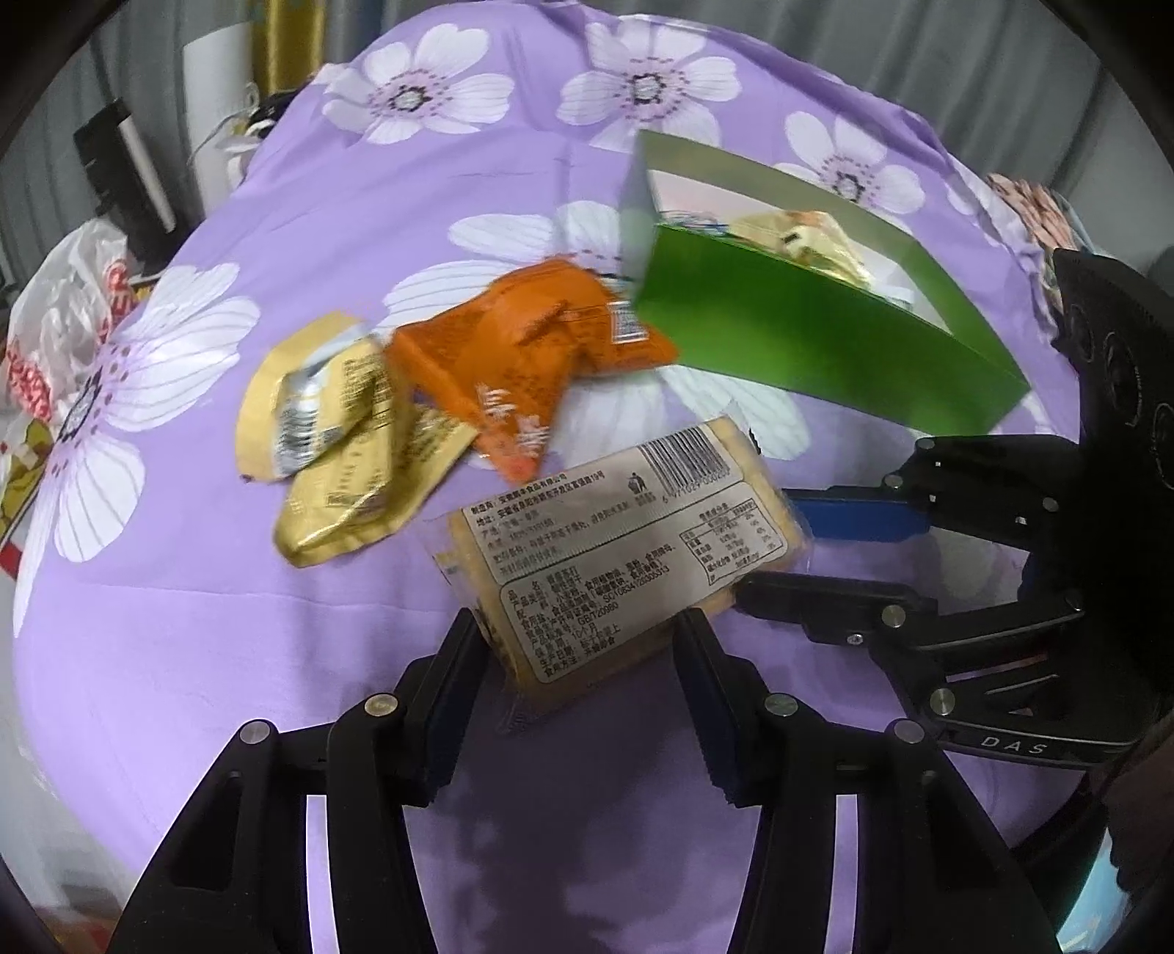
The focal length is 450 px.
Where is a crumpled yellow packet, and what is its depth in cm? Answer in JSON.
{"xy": [338, 441], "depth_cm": 12.0}
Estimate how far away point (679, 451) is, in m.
0.136
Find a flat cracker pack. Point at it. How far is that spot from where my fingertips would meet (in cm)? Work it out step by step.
Where the fingertips would meet: pixel (582, 618), depth ≈ 13.1 cm
Flat cracker pack: pixel (624, 536), depth ≈ 11.9 cm
Ahead = object depth - fingertip depth = 11.9 - 13.1 = -1.2 cm
Right of the fingertips ≈ 1.1 cm
Down from the fingertips ≈ -2.5 cm
Straight-line distance = sqrt(ahead^2 + right^2 + down^2) = sqrt((-1.2)^2 + 1.1^2 + (-2.5)^2) = 3.0 cm
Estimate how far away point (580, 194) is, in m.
0.298
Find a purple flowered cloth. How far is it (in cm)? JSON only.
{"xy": [412, 199], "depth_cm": 25.3}
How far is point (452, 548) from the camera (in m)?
0.112
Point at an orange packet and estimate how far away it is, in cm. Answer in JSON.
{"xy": [529, 353], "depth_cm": 14.2}
